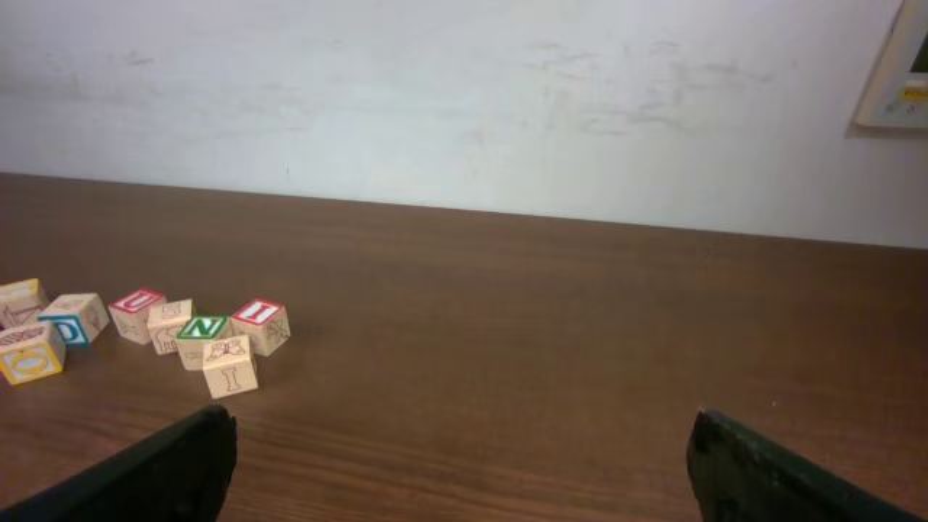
Input: How far ahead of the fingertips, in the direction they point, is the yellow-faced cube seen at (34,348)?
Output: Close to 20.3 centimeters.
Input: How far left or right should I steer the arm to line up with the yellow-faced cube seen at (34,348)?
Output: Looks like 30.7 centimeters to the left.
